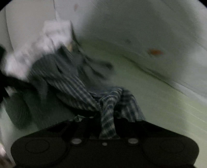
The spot at pixel (150, 97) is how far from the camera?
(A) 34.2 cm
(B) 71.6 cm
(A) 34.2 cm
The spot at pixel (145, 34) is how far from the camera?
(A) 46.7 cm
(B) 27.2 cm
(B) 27.2 cm
The spot at pixel (178, 37) is how far from the camera?
(A) 12.3 cm
(B) 20.5 cm
(B) 20.5 cm
The spot at pixel (44, 39) is how far from the camera?
(A) 69.7 cm
(B) 43.1 cm
(B) 43.1 cm
The spot at pixel (51, 43) is how far from the camera?
(A) 47.3 cm
(B) 79.9 cm
(A) 47.3 cm
The spot at pixel (74, 17) is how far from the camera?
(A) 18.7 cm
(B) 38.5 cm
(B) 38.5 cm
What depth would a depth sensor at the camera report for the spot at pixel (71, 9)?
(A) 35.7 cm
(B) 77.6 cm
(C) 16.4 cm
(A) 35.7 cm
